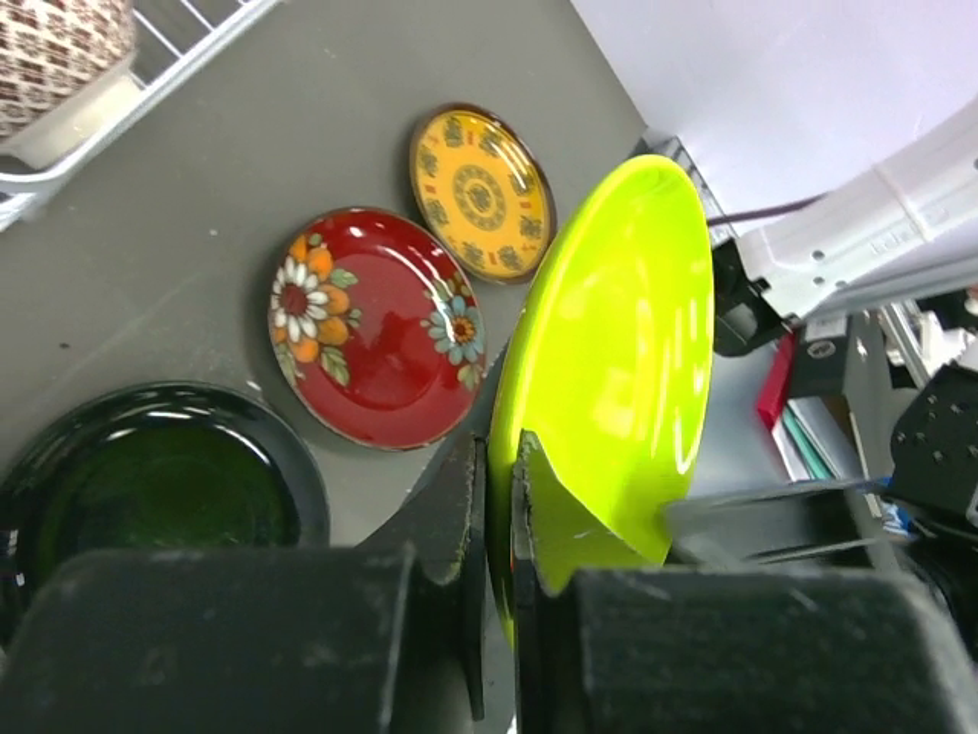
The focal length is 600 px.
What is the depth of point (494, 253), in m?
0.482
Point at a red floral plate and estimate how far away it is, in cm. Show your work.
Location: (375, 320)
Endpoints: (297, 237), (456, 423)
Size in the image = √((456 − 297)² + (423 − 237)²) = 245 px
Real size ≈ 15.5 cm
Distance from the camera = focal length × real size / size in the image = 600 × 15.5 / 245 = 38.0 cm
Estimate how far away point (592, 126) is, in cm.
62.6
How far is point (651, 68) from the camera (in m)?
0.688
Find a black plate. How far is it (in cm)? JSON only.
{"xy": [164, 465], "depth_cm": 28.8}
